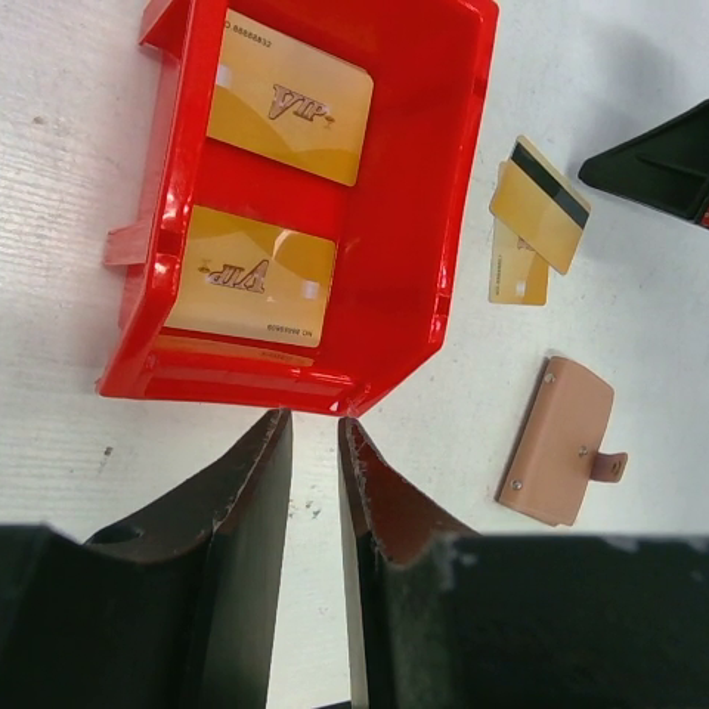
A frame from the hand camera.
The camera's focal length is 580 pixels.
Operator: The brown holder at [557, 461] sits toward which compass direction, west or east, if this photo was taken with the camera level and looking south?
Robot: west
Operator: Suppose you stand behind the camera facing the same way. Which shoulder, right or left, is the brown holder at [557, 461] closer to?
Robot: right
